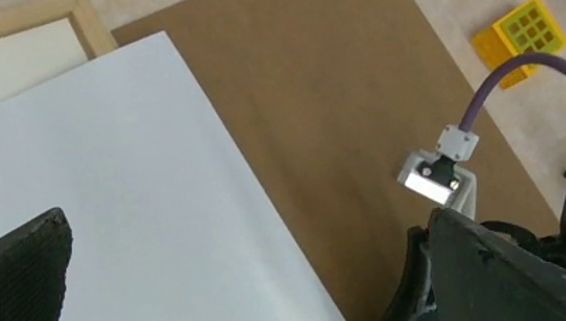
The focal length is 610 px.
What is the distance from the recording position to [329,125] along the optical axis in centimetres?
52.0

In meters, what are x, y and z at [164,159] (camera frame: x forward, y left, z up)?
(0.438, 0.086, 0.001)

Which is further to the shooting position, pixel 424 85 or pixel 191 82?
pixel 424 85

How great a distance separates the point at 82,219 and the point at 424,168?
0.750 feet

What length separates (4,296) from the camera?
0.104m

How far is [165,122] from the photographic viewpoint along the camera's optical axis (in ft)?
1.463

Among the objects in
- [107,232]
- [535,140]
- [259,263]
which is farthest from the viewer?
[535,140]

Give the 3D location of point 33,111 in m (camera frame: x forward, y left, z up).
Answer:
(0.402, 0.169, 0.033)

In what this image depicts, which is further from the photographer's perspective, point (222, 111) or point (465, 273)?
point (222, 111)

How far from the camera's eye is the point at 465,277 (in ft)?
0.415

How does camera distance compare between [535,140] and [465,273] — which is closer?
[465,273]

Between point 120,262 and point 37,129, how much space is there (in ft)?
0.345

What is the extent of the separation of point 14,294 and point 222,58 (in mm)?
393

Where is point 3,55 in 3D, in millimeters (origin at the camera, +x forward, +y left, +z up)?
(402, 190, 71)

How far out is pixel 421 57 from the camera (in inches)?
23.61

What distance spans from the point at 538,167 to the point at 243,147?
33.3 cm

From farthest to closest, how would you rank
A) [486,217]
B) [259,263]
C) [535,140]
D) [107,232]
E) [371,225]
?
[535,140]
[486,217]
[371,225]
[259,263]
[107,232]

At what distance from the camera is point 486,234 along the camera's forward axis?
12.6 cm

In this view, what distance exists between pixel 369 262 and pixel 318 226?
0.053m

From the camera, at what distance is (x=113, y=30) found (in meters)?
0.449

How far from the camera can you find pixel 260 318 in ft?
1.437

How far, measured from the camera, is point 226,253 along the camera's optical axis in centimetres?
44.0

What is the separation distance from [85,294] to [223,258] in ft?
0.327
